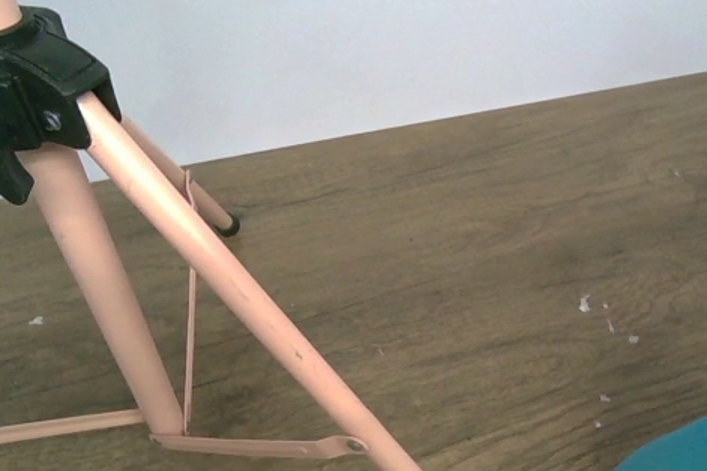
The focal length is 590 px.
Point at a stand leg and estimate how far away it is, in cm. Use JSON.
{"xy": [62, 188], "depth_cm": 19.9}
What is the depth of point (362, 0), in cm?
52.3
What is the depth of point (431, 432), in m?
0.38
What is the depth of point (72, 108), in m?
0.17
